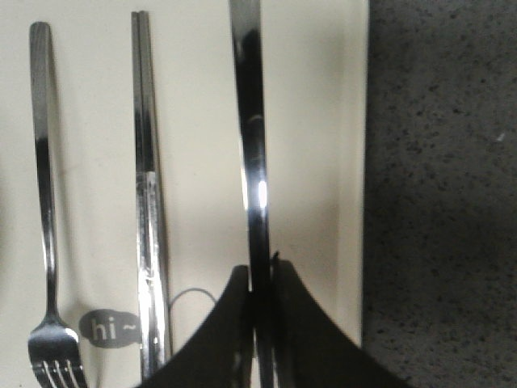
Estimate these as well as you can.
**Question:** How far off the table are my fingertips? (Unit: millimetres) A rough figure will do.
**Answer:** 66

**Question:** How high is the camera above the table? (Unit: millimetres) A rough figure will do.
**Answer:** 183

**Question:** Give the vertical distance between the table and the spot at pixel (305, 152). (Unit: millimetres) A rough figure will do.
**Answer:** 0

